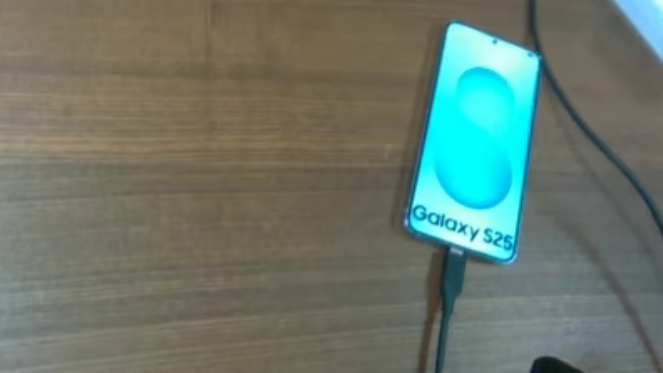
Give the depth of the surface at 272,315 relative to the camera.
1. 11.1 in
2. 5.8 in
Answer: 1
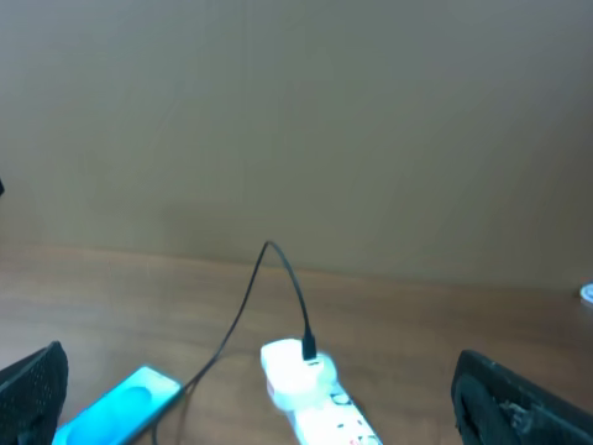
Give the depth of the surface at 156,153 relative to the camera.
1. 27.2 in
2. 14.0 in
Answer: 1
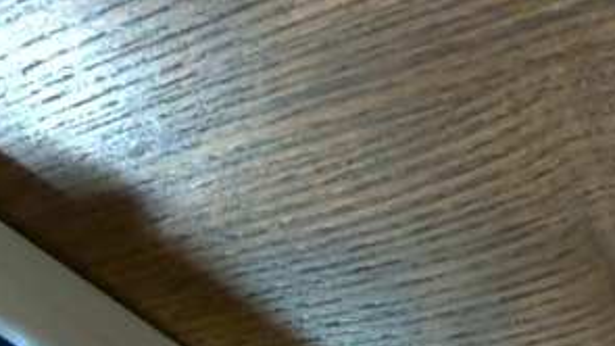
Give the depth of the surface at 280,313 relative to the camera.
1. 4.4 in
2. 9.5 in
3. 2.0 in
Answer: 1
